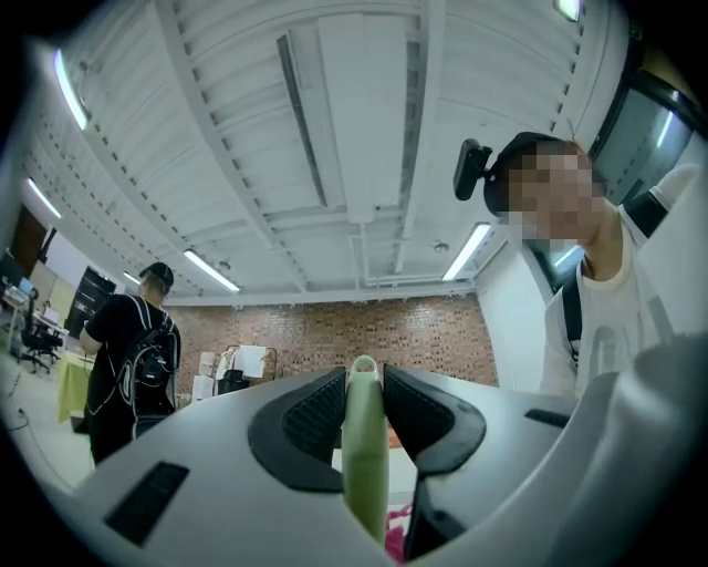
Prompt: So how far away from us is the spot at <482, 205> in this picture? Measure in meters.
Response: around 1.761 meters

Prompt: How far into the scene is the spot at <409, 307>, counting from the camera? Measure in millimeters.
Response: around 3004 millimeters

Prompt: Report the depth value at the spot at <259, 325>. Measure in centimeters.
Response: around 299.6 centimeters

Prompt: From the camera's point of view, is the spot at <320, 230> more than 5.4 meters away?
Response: no

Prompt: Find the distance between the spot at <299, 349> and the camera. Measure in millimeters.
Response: around 2739 millimeters

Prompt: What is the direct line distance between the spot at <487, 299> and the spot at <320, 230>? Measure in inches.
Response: around 123.8 inches

